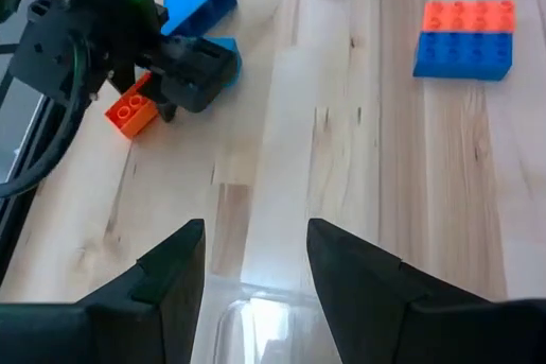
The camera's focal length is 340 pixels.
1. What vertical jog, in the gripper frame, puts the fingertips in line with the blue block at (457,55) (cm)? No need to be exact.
Up: 5 centimeters
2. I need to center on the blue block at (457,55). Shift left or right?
Right
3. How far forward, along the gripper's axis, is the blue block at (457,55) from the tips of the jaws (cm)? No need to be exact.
19 centimeters
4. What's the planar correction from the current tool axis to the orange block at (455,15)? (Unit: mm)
Right: 180 millimeters; up: 84 millimeters
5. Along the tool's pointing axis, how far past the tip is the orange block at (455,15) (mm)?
213 millimeters
